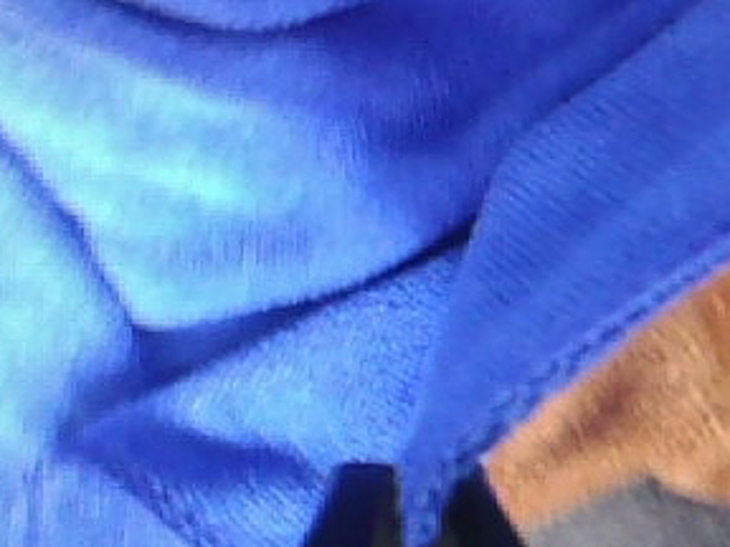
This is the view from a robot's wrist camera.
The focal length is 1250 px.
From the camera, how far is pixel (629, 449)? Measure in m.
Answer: Roughly 0.173 metres.
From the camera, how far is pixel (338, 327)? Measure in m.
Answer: Roughly 0.165 metres.
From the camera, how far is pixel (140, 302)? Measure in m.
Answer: Roughly 0.176 metres.
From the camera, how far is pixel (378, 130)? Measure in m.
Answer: Roughly 0.156 metres.
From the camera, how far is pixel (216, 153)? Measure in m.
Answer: Roughly 0.161 metres.
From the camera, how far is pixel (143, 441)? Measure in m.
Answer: Roughly 0.181 metres.
